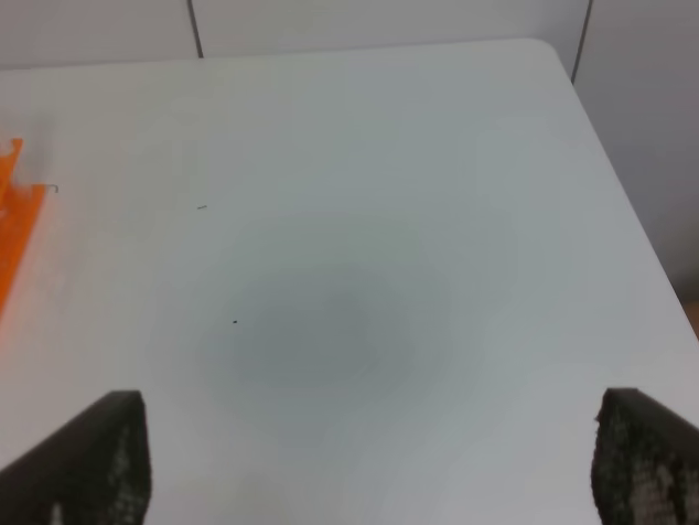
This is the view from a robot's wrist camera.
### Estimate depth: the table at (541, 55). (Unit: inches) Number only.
26.9

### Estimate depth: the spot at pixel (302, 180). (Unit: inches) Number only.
22.1

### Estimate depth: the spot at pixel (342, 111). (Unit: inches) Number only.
24.6

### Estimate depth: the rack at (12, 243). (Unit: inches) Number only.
19.6

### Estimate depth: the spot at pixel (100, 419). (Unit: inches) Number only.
4.0

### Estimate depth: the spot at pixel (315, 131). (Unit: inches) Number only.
23.8

